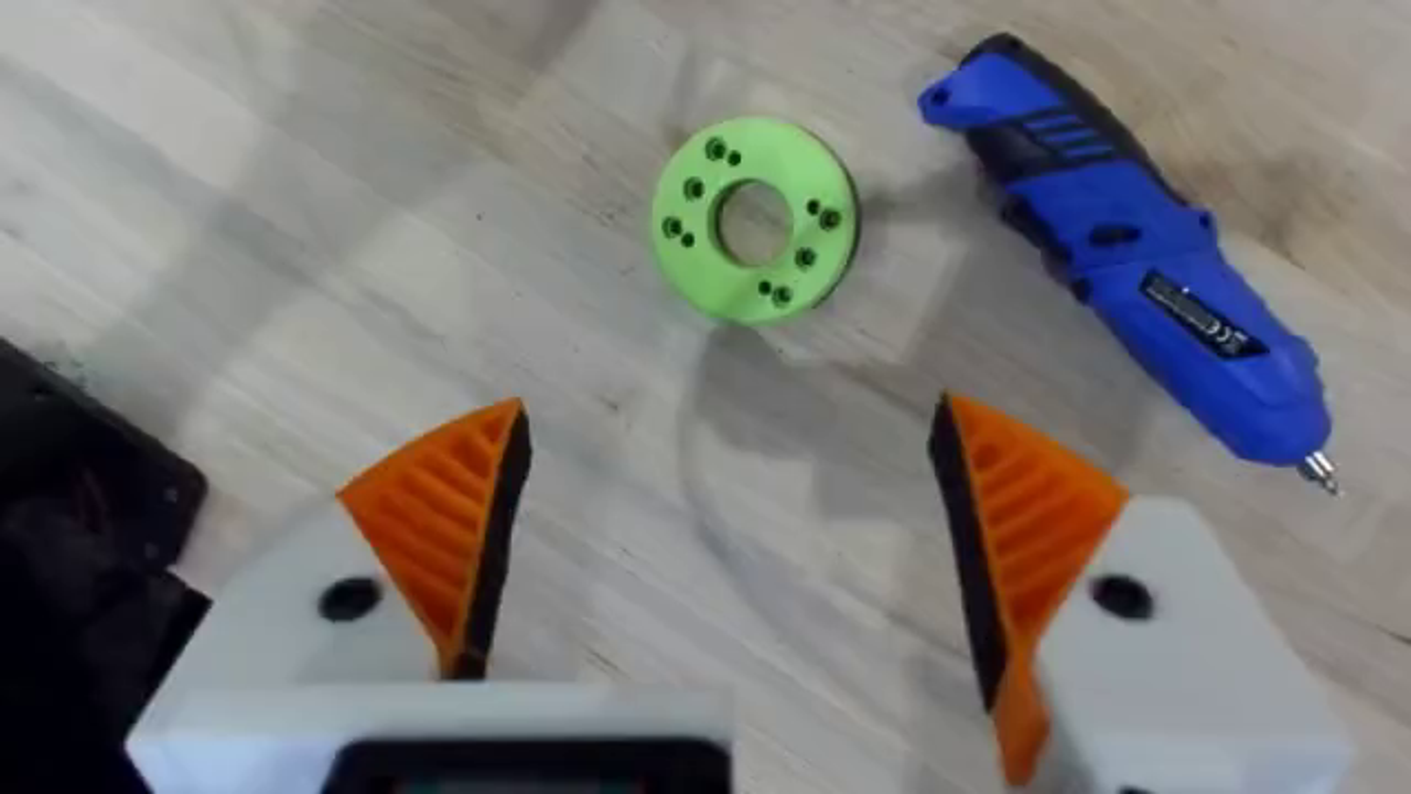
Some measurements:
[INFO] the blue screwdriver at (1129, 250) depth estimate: 30.4 cm
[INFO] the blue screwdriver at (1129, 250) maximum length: 20.4 cm
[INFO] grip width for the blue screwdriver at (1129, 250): 5.6 cm
